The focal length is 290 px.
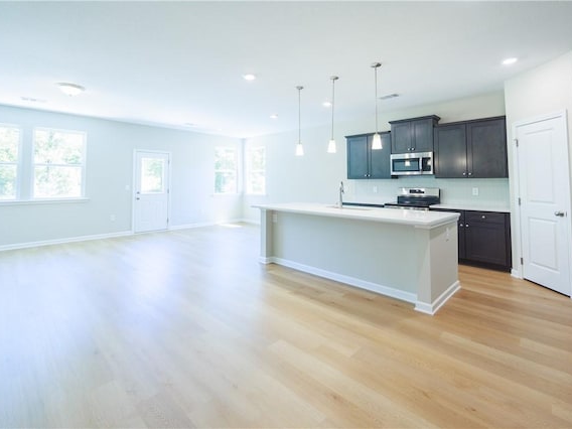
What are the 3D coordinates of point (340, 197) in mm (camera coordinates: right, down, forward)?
(760, -231, 4040)

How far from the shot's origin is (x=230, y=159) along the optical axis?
9.19 meters

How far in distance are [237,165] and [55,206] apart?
496 centimetres

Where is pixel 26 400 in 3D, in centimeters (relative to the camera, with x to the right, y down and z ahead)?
(-151, 108, 163)

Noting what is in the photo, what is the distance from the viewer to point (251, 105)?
540 centimetres

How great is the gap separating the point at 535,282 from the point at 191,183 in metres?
7.53

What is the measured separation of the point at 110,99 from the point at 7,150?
2.36m

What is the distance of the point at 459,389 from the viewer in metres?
1.79

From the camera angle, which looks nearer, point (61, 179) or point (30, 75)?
point (30, 75)

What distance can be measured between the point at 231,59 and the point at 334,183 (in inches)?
160

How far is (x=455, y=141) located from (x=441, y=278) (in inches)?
108

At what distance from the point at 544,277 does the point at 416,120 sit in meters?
3.01

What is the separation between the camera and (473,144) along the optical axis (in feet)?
15.0

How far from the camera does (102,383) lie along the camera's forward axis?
178cm

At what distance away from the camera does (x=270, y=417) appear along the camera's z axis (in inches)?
60.6

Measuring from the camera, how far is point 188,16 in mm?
2548

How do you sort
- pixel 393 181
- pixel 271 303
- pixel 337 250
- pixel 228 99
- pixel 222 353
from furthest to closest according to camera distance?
pixel 393 181, pixel 228 99, pixel 337 250, pixel 271 303, pixel 222 353

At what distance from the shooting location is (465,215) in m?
4.52

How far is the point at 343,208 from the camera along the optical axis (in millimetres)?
3907

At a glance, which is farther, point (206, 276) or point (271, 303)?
point (206, 276)

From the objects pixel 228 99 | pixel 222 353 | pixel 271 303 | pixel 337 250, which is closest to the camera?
pixel 222 353

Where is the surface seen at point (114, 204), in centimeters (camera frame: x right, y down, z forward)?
(-407, -23, 668)
